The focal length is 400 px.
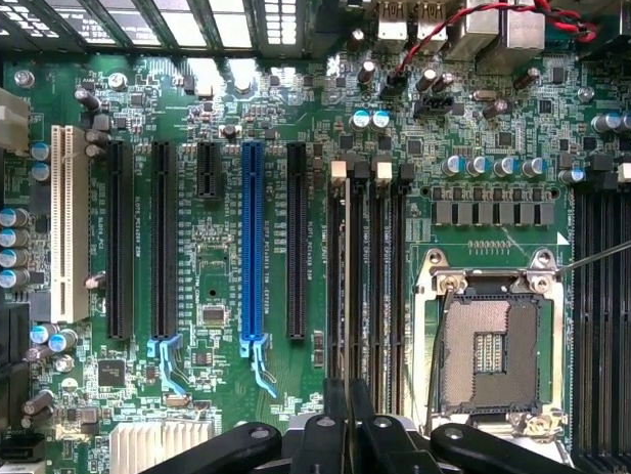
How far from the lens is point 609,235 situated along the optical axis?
0.659ft

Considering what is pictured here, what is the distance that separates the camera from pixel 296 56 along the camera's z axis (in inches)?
7.59

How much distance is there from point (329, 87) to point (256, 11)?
0.053 m

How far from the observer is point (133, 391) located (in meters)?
0.188

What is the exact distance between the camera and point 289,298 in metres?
0.190

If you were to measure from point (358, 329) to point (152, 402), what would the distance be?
10.4cm

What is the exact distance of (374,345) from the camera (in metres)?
0.193

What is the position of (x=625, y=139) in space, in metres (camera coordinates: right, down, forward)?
(0.157, -0.049, 0.203)

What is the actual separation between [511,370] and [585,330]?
1.70 inches

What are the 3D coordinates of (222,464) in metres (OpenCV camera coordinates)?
(-0.019, 0.047, 0.082)

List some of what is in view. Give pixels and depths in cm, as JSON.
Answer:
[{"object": "empty CPU socket", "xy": [490, 343], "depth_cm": 19.8}]

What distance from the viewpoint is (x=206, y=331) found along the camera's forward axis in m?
0.191

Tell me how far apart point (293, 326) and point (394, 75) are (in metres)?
0.123

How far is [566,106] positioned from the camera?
202 millimetres

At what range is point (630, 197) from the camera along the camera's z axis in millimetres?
200
